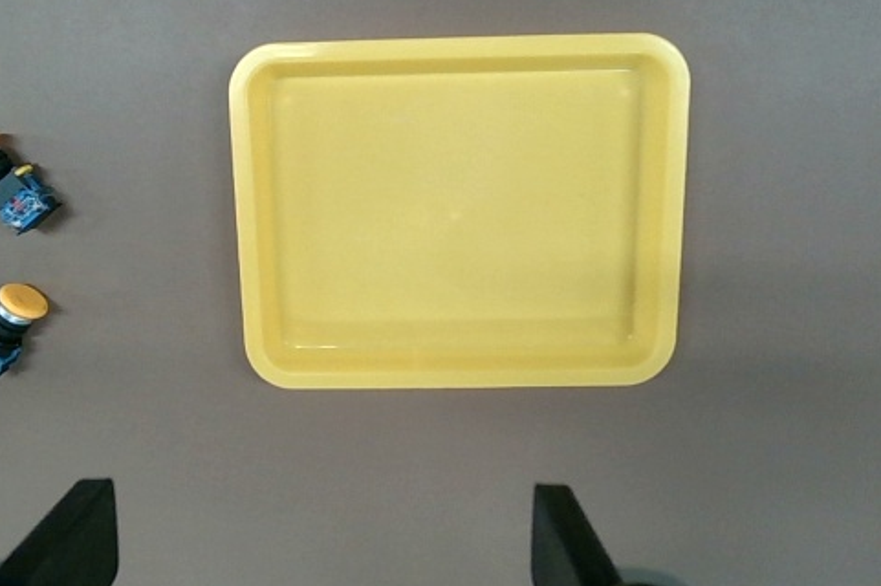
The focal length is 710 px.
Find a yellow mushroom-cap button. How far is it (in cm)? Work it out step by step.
Position in the image: (19, 299)
Edge pixels: (1, 289), (47, 312)
Size in pixels = √((47 − 1)² + (312 − 289)²) = 51 px
Actual size ≈ 3.9 cm
Depth = focal length × actual size ÷ size in pixels = 710 × 3.9 ÷ 51 = 54.3 cm
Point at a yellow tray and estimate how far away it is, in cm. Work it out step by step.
Position in the image: (458, 204)
Edge pixels: (237, 217), (682, 208)
Size in pixels = √((682 − 237)² + (217 − 208)²) = 445 px
Actual size ≈ 33.1 cm
Depth = focal length × actual size ÷ size in pixels = 710 × 33.1 ÷ 445 = 52.8 cm
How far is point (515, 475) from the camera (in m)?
0.599
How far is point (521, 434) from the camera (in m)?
0.591
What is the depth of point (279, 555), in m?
0.624
